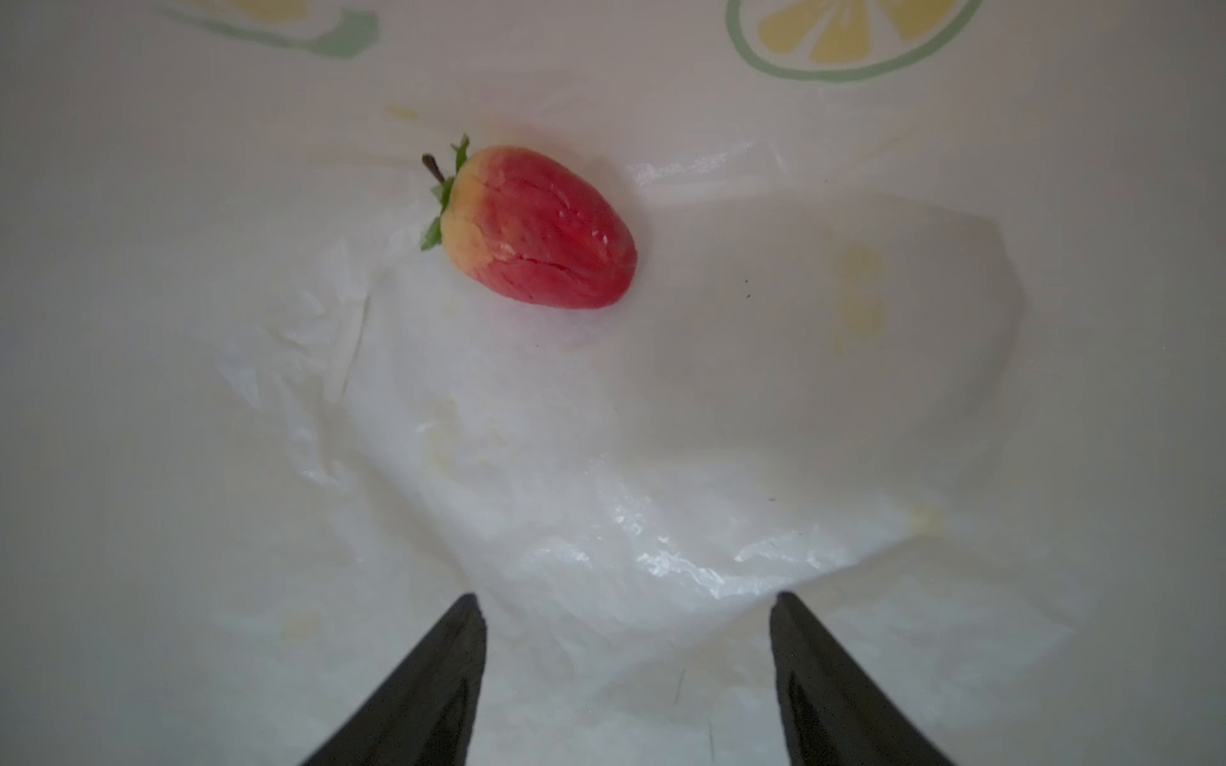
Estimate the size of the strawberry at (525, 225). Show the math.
True size ~ 7.6 cm
Endpoints: (436, 196), (636, 262)
Apparent size = sqrt((636 - 436)**2 + (262 - 196)**2) = 211 px
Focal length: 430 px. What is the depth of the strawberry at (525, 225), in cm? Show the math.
Distance = focal length * true size / apparent size = 430 * 7.6 / 211 = 15.5 cm
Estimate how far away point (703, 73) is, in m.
0.19
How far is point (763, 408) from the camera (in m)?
0.17
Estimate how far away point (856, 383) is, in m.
0.16
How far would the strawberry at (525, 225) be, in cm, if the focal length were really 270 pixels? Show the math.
Distance = focal length * true size / apparent size = 270 * 7.6 / 211 = 9.7 cm
